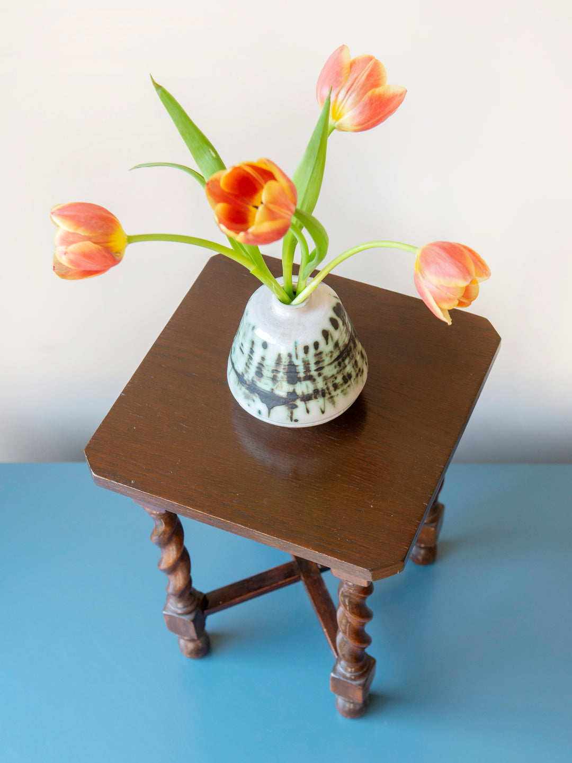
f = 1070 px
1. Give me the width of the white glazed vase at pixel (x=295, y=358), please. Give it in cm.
approx. 11.7 cm
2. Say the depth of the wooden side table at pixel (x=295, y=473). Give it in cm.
approx. 95.1 cm
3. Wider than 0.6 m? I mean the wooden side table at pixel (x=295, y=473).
no
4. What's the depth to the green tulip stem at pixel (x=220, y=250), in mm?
approx. 856 mm
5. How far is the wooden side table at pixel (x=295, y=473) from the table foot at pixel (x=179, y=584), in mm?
approx. 248 mm
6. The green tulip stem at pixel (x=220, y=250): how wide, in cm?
approx. 0.7 cm
